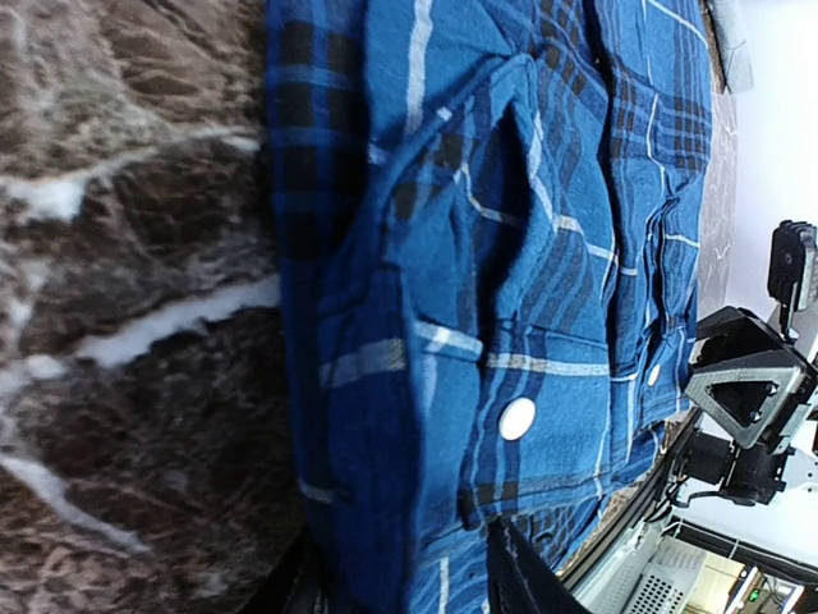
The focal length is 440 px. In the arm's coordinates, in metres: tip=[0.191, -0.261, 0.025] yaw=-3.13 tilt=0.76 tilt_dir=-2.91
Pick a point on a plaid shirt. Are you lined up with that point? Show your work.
Plaid shirt: at (490, 163)
Going straight down, the gripper lands at: (369, 512)
Offset right in the image ≈ 0.029 m
Offset up in the image ≈ 0.083 m
Image right, in the arm's axes = (cos(yaw), sin(yaw)) = (cos(-3.13), sin(-3.13)) = (-1.000, -0.012)
Image up, in the arm's axes = (-sin(yaw), cos(yaw)) = (0.012, -1.000)
Move = offset right · image right + offset up · image up = 0.029 · (-1.000, -0.012) + 0.083 · (0.012, -1.000) = (-0.028, -0.083) m
New position = tip + move = (0.191, -0.261) + (-0.028, -0.083) = (0.163, -0.344) m
Length of the move = √((-0.028)² + (-0.083)²) = 0.088 m
Lined up (within 0.02 m)? 0.088 ≥ 0.02, so no
